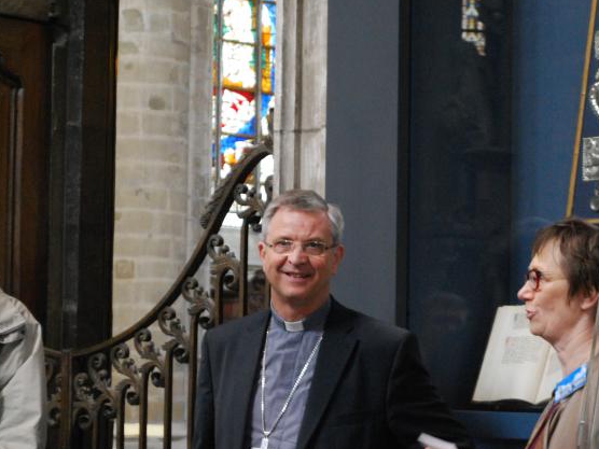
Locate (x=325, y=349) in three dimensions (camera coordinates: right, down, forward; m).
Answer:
(0.06, 0.30, 3.77)

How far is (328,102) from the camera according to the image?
4918mm

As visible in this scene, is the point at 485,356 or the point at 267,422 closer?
the point at 267,422

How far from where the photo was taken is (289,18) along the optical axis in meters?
5.14

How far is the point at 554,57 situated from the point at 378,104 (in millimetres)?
591

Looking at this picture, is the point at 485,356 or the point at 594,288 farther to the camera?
the point at 485,356

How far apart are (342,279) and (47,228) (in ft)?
11.9

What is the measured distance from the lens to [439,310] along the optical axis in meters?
4.82

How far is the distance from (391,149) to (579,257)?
1.82 meters

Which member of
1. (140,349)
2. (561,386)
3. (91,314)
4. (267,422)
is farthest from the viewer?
(91,314)

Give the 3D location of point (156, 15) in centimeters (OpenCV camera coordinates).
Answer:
(-135, -198, 1478)

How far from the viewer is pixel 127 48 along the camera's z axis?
1454 cm

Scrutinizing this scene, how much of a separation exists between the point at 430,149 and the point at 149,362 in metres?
1.97

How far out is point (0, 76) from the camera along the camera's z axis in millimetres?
7976

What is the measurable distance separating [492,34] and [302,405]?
1769mm

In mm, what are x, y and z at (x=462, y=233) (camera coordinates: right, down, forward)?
(514, 27, 4890)

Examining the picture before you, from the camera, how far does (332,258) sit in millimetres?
3812

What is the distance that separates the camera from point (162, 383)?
6273 mm

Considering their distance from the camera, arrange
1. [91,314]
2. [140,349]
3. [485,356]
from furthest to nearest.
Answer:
[91,314], [140,349], [485,356]

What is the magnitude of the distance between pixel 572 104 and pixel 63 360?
2807mm

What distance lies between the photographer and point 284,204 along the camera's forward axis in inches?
150

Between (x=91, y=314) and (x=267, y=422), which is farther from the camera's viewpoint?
(x=91, y=314)

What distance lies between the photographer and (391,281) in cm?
468
